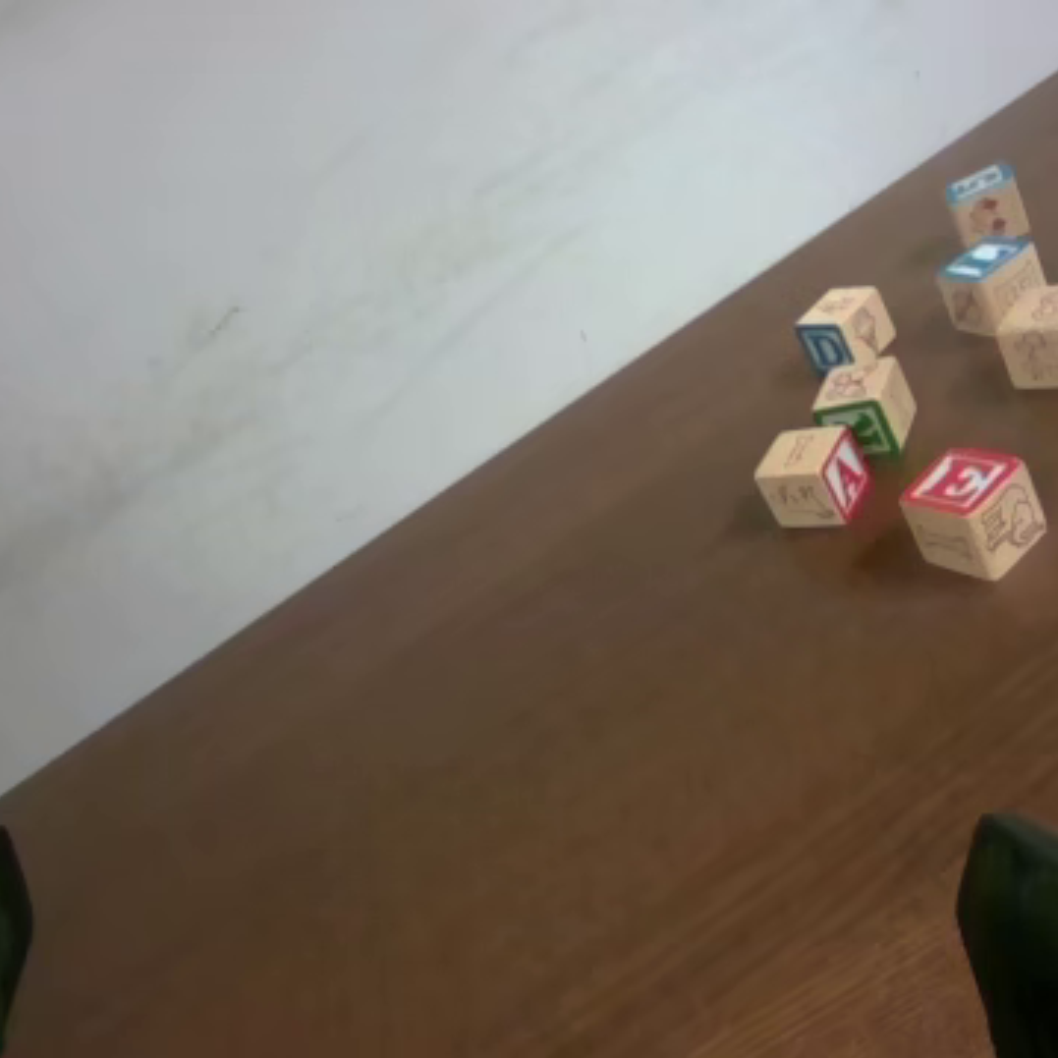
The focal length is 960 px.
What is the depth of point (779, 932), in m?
0.269
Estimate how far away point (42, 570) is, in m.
0.606
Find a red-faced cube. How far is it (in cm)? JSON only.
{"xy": [808, 475], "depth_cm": 37.6}
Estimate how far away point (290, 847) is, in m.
0.429
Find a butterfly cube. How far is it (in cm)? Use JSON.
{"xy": [974, 505], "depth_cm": 31.0}
